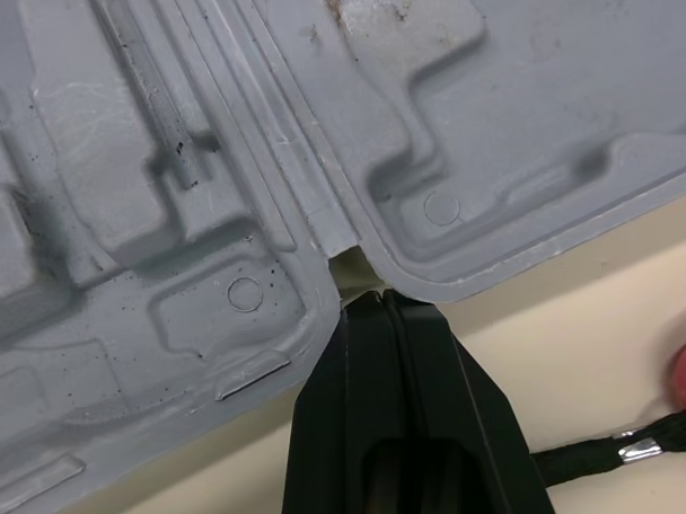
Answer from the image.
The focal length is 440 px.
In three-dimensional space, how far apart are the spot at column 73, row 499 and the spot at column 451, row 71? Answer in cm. 13.2 centimetres
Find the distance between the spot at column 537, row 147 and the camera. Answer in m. The camera is 0.107 metres from the spot at column 537, row 147.
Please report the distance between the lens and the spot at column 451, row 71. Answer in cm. The depth is 11.0 centimetres.
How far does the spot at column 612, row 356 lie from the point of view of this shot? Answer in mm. The depth is 107 millimetres.
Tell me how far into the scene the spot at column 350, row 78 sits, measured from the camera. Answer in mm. Maybe 103 millimetres.
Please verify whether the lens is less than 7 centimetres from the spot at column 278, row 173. no
